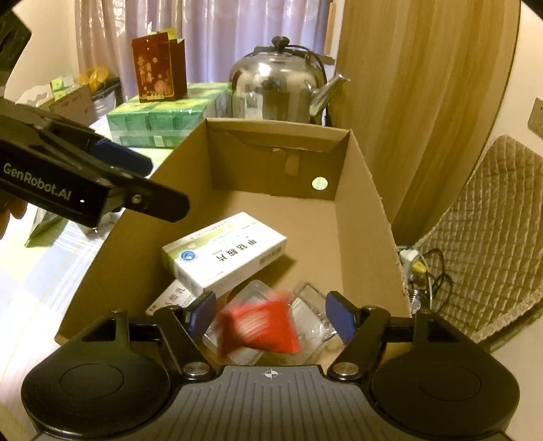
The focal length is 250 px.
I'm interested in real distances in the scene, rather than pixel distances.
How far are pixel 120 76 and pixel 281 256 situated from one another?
1.802 m

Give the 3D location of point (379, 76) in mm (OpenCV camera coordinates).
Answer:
(271, -394, 500)

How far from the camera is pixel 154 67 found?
430 millimetres

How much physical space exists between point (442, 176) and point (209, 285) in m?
0.766

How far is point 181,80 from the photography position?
49.1cm

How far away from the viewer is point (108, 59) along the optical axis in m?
1.215

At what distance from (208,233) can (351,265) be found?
16.4 cm

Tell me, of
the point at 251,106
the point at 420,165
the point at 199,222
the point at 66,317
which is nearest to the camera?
the point at 66,317

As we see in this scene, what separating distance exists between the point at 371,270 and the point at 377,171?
1.903ft

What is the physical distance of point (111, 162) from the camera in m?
0.167

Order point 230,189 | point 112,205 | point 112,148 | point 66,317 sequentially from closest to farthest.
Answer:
point 112,205 < point 66,317 < point 112,148 < point 230,189

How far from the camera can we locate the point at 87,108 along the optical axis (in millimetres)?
1081

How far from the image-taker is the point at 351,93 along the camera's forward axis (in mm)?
551

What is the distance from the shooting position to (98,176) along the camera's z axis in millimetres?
83

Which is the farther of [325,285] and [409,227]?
[409,227]

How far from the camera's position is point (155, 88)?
470 millimetres

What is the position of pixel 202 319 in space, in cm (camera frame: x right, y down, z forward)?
(-3.1, 3.8, 10.7)

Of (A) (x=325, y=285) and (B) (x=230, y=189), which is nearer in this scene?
(A) (x=325, y=285)

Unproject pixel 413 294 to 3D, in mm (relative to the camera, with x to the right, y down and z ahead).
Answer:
(391, 164, 607)

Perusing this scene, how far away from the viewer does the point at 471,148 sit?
21.83 inches

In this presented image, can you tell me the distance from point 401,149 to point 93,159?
73.1 centimetres

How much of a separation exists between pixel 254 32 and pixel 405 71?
3.413ft

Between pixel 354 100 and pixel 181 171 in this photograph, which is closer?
pixel 181 171
